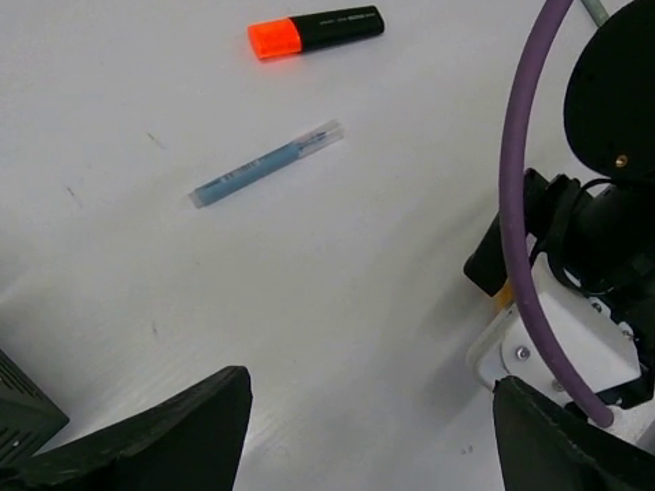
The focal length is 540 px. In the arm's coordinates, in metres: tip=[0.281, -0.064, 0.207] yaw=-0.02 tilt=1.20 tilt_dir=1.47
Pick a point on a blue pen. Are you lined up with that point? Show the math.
Blue pen: pixel (266, 162)
Where the gripper would land, going straight down: (315, 446)
Offset right in the picture ~ -0.045 m
Offset up in the picture ~ 0.188 m
Picture right, in the arm's axes = (cos(yaw), sin(yaw)) = (cos(-0.02), sin(-0.02)) = (1.000, -0.020)
Picture up, in the arm's axes = (-sin(yaw), cos(yaw)) = (0.020, 1.000)
Move = offset right * picture right + offset up * picture up = -0.045 * (1.000, -0.020) + 0.188 * (0.020, 1.000) = (-0.041, 0.189) m
New position = tip + move = (0.281, -0.064) + (-0.041, 0.189) = (0.240, 0.125) m
Length of the move = sqrt((-0.041)**2 + 0.189**2) = 0.193 m
Lined up (within 0.02 m)? 0.193 >= 0.02, so no
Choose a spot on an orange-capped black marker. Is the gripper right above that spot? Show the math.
Orange-capped black marker: pixel (315, 30)
Where the gripper would land, going straight down: (315, 446)
Offset right in the picture ~ -0.018 m
Offset up in the picture ~ 0.301 m
Picture right, in the arm's axes = (cos(yaw), sin(yaw)) = (cos(-0.02), sin(-0.02)) = (1.000, -0.020)
Picture up, in the arm's axes = (-sin(yaw), cos(yaw)) = (0.020, 1.000)
Move = offset right * picture right + offset up * picture up = -0.018 * (1.000, -0.020) + 0.301 * (0.020, 1.000) = (-0.012, 0.301) m
New position = tip + move = (0.281, -0.064) + (-0.012, 0.301) = (0.269, 0.237) m
Length of the move = sqrt((-0.012)**2 + 0.301**2) = 0.301 m
Lined up (within 0.02 m)? 0.301 >= 0.02, so no
